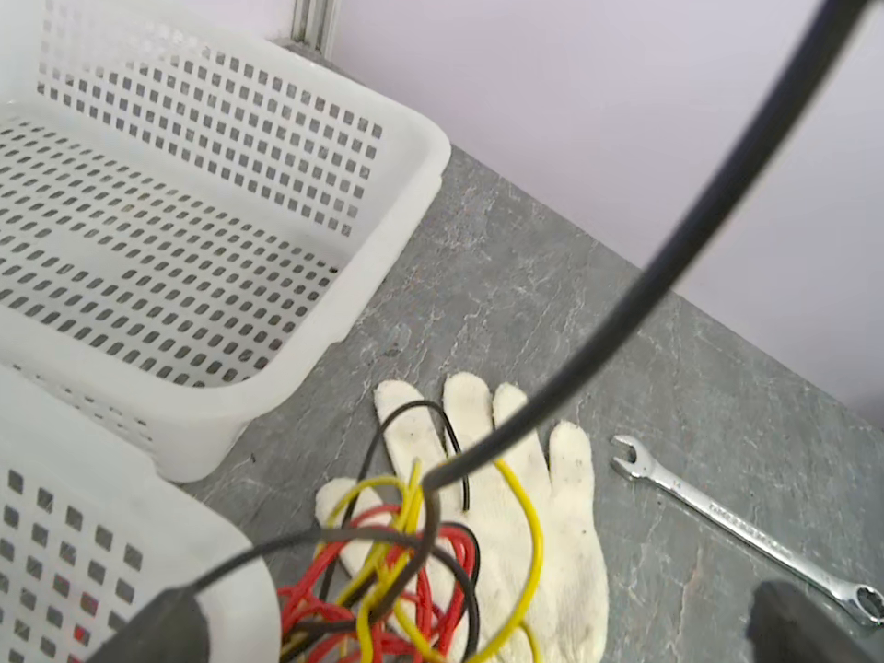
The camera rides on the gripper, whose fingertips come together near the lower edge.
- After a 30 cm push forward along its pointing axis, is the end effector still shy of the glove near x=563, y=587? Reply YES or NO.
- NO
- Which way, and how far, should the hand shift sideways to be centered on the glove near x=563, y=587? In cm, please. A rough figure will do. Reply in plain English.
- Lining my fingers up with the glove near x=563, y=587 takes a sideways move of 5 cm right.
